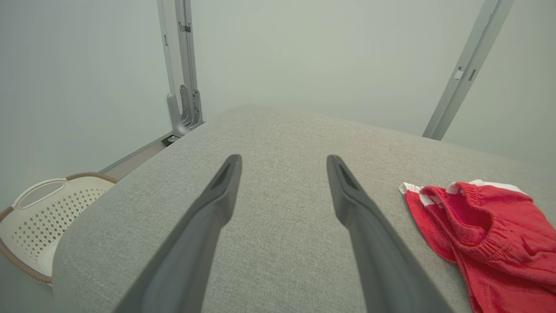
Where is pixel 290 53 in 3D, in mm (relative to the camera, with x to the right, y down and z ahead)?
(42, -318, 700)

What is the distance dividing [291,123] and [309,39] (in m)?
0.383

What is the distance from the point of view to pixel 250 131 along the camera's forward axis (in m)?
0.396

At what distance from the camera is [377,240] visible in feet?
0.224

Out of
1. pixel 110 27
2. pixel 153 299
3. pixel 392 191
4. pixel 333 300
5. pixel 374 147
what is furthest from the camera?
pixel 110 27

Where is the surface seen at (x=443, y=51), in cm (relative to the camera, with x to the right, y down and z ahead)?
(49.5, -29.3, 61.5)

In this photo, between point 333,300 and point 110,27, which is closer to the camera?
point 333,300

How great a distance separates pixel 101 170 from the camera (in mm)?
610

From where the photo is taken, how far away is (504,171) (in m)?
0.359

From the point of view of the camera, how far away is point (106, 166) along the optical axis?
2.040ft

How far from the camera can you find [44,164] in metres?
0.478

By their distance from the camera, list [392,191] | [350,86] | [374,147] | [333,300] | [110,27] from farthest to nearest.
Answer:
1. [350,86]
2. [110,27]
3. [374,147]
4. [392,191]
5. [333,300]

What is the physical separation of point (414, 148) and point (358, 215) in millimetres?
392

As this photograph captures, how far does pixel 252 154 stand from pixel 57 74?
0.519 meters

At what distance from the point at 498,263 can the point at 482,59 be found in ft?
2.274

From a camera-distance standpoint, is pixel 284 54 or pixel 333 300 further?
pixel 284 54

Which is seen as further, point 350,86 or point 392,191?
point 350,86

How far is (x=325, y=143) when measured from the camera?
1.243 ft

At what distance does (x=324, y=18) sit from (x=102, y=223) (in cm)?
70.7

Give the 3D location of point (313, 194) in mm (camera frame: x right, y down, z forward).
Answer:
(45, 57, 273)

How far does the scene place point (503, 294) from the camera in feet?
0.578

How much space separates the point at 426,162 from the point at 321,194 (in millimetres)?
216

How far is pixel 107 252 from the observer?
198mm
